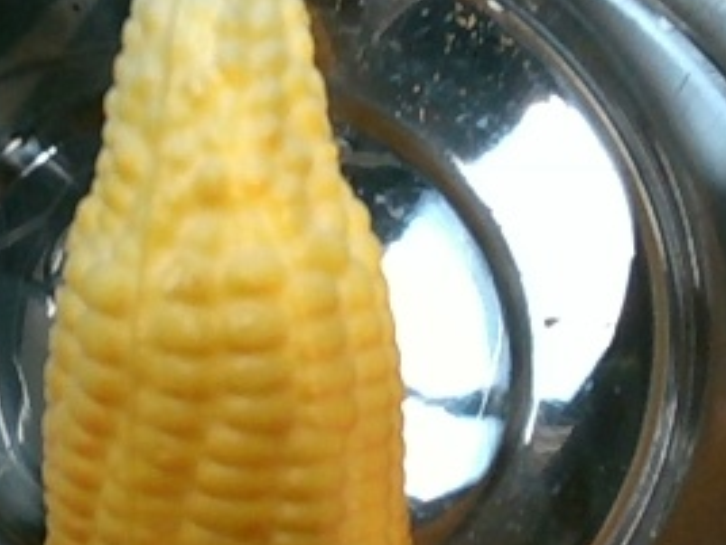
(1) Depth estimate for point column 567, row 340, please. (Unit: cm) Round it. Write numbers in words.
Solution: Twenty-four centimetres.
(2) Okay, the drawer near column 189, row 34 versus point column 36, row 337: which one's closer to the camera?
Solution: Not in the image.
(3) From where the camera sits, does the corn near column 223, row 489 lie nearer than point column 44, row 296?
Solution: Yes.
